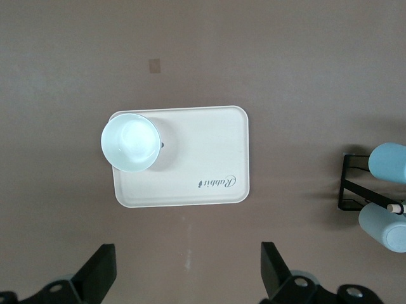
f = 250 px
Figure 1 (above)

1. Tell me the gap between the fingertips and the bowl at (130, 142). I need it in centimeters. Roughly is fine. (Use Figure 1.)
41
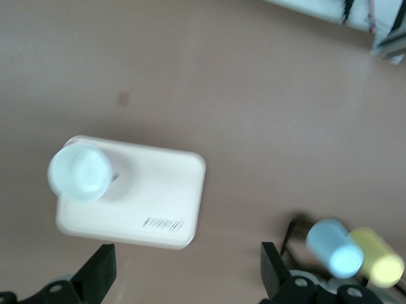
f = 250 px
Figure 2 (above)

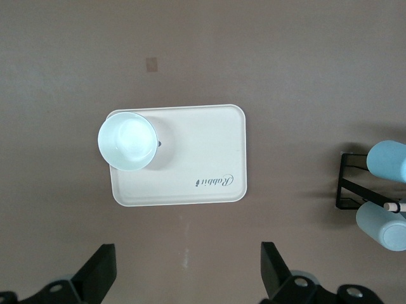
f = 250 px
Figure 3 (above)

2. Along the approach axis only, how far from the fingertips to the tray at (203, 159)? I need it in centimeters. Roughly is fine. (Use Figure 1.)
40
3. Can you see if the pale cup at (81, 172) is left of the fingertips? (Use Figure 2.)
Yes.
